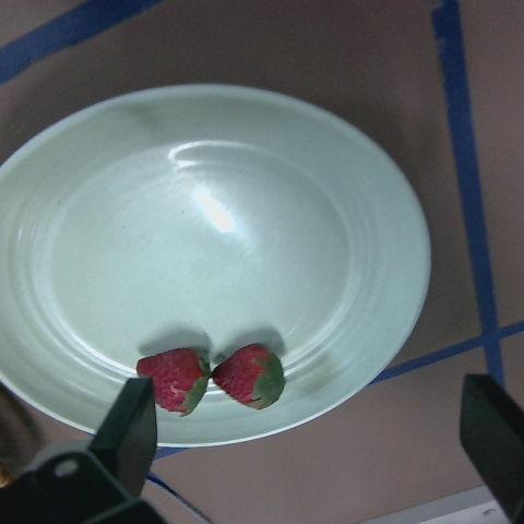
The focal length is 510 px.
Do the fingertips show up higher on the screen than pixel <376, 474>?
Yes
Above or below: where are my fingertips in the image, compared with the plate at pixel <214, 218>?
Below
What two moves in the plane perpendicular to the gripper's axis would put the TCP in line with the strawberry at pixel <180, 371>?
Left: 2.2 inches / down: 1.2 inches
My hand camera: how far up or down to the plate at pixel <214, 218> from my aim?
Up: 1.7 inches
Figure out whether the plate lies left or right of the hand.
Left
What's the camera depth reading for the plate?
8.4 inches
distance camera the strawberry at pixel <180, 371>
9.6 inches
